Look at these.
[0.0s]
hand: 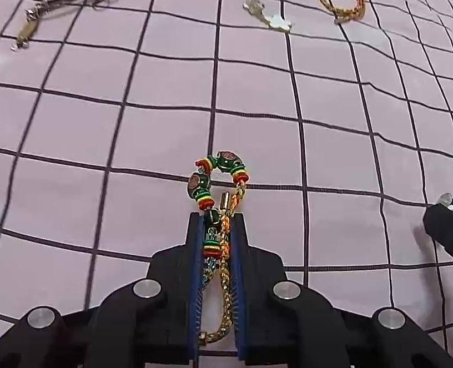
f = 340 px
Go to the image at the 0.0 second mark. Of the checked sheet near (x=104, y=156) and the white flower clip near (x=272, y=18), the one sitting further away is the white flower clip.
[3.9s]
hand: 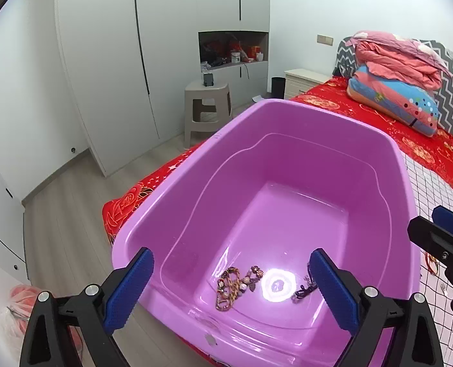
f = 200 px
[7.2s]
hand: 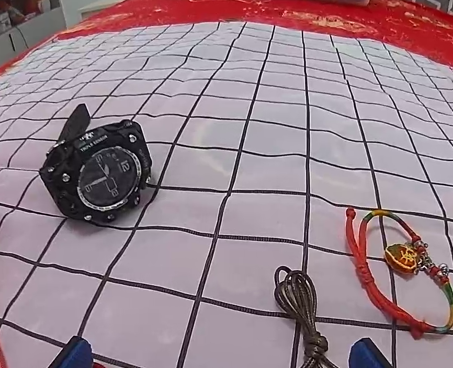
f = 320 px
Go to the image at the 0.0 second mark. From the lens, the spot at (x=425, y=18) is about 27.2 centimeters away.
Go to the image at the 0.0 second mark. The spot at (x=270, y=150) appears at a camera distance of 17.1 centimeters.
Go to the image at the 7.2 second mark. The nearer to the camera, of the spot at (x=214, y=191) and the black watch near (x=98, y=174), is the black watch near (x=98, y=174).
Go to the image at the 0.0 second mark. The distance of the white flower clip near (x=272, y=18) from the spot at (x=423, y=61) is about 13.9 centimeters.
